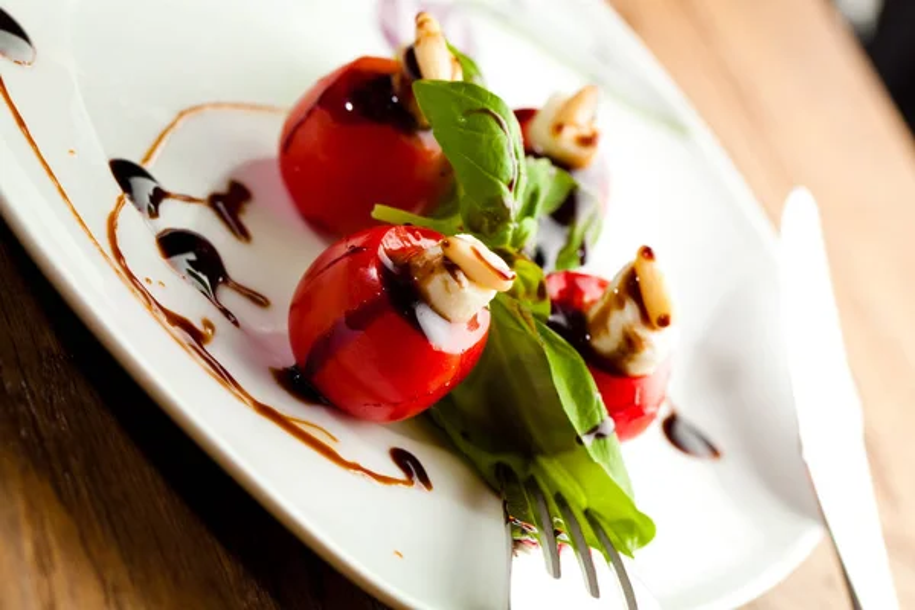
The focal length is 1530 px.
At what distance from the camera does the dark balsamic sauce drizzle at (208, 328) appear (centimeters)? Reply in plain English.
It's 26.3cm away.
Is the stuffed cherry tomato at (394, 319)'s width under 7cm?
Yes
